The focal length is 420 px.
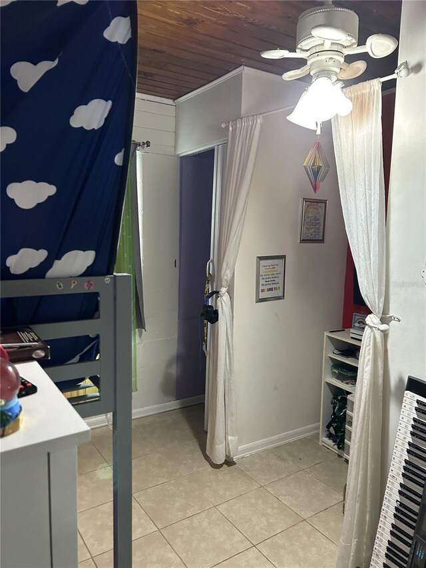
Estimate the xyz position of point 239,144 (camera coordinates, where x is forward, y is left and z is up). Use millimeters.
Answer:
(2625, -168, 870)

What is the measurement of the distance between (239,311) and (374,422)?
3.99ft

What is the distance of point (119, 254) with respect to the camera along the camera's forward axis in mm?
3162

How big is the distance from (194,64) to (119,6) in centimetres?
182

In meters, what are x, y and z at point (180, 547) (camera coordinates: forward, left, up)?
(2.12, 0.16, -1.32)

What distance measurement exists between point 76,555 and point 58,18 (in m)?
1.09

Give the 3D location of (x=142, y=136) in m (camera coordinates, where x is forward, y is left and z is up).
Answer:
(3.31, 0.56, 1.15)

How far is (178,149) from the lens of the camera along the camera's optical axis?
3436 mm

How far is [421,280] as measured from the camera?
171 cm

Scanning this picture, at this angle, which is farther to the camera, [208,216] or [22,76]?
[208,216]

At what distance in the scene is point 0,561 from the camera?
67cm

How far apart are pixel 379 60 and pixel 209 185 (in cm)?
159

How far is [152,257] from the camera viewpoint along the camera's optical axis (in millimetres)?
3467

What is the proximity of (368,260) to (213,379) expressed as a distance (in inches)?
54.5

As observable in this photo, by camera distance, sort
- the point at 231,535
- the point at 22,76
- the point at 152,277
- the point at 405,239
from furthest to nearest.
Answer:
the point at 152,277, the point at 231,535, the point at 405,239, the point at 22,76

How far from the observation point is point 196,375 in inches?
152

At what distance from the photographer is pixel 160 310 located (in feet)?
11.7

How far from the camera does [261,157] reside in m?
2.80

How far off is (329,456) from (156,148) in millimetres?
2673

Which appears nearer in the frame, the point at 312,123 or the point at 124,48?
the point at 124,48

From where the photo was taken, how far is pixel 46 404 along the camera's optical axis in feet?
2.48

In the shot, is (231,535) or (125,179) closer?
(125,179)

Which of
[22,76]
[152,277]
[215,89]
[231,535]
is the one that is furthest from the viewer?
[152,277]
